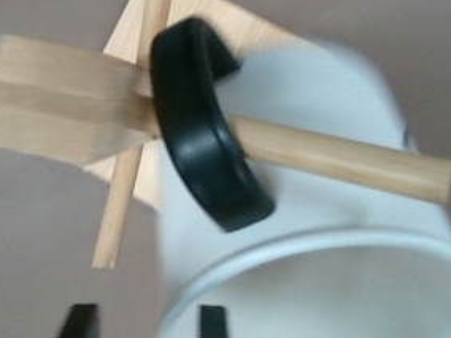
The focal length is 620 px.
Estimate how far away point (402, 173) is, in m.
0.14
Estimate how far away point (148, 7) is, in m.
0.24
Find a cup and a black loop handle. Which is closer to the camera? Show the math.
Cup: at (354, 289), depth ≈ 21.0 cm
Black loop handle: at (191, 57), depth ≈ 15.1 cm
Depths: 15.1 < 21.0
Closer: black loop handle
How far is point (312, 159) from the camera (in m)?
0.14
